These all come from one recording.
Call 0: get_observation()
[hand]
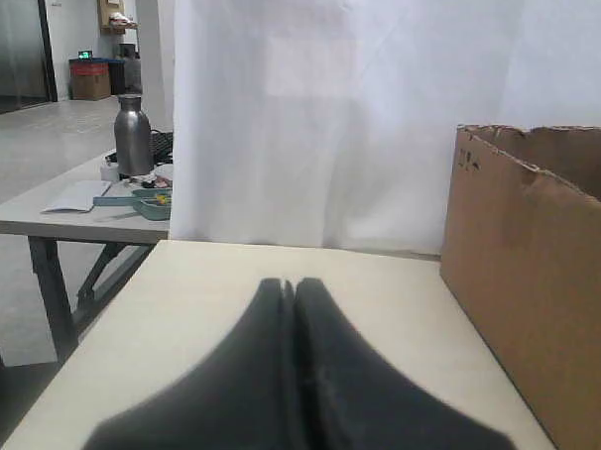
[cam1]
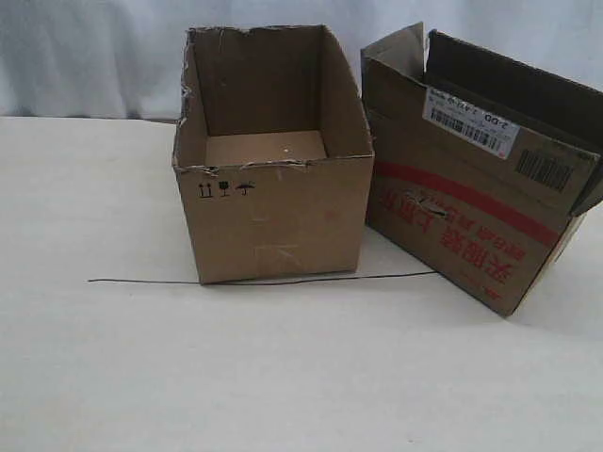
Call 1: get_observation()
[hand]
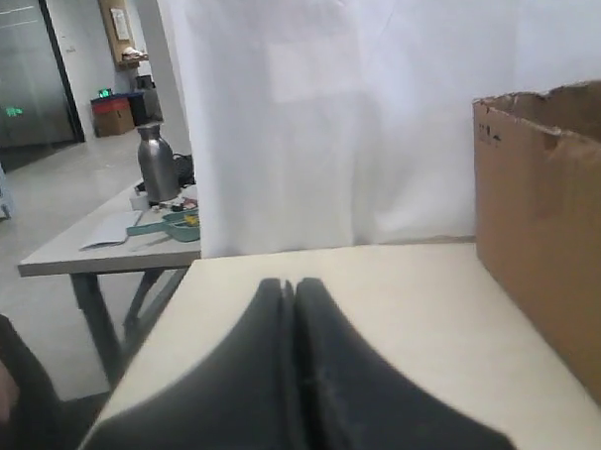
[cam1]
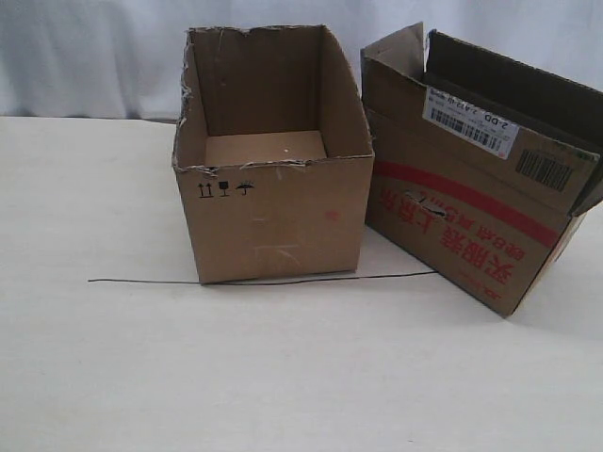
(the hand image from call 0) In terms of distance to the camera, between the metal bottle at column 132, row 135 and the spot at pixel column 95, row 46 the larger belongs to the spot at pixel column 95, row 46.
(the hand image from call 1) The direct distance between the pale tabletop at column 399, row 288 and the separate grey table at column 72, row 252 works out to 55 centimeters.
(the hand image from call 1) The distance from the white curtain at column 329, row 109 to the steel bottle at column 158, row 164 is 49 centimeters.
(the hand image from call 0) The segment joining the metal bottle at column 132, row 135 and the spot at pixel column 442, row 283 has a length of 66 centimeters.
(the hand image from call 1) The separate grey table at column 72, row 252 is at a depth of 82 centimeters.
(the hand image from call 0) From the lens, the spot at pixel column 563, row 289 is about 35 centimeters away.
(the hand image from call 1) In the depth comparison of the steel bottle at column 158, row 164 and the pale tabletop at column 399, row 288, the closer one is the pale tabletop.
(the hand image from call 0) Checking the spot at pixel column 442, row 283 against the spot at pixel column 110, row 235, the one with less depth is the spot at pixel column 442, row 283.
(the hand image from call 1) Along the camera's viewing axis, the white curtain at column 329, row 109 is 60 centimeters out.
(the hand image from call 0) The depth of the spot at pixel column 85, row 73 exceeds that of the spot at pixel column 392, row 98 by 454 centimeters.
